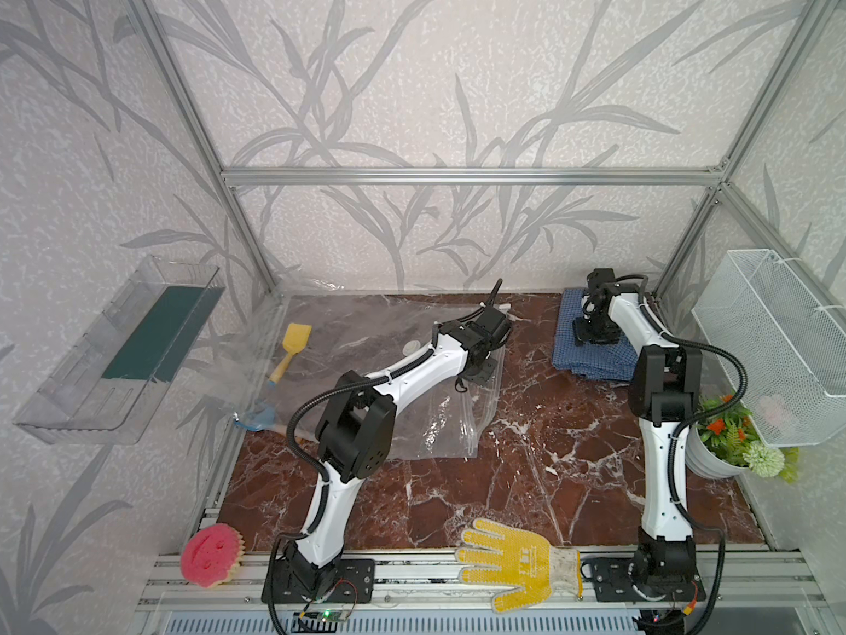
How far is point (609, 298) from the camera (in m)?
0.82
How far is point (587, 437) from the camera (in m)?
0.94
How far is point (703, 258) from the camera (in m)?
1.07
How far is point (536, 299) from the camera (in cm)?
121.8
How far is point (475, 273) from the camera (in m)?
1.22
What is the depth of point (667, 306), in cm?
124.7
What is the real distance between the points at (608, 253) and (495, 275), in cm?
33.3
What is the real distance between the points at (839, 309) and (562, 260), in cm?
62.7
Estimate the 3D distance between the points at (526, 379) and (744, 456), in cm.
46.9
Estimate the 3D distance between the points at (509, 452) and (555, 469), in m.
0.10
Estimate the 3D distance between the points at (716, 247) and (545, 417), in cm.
61.7
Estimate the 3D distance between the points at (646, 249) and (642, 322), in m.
0.51
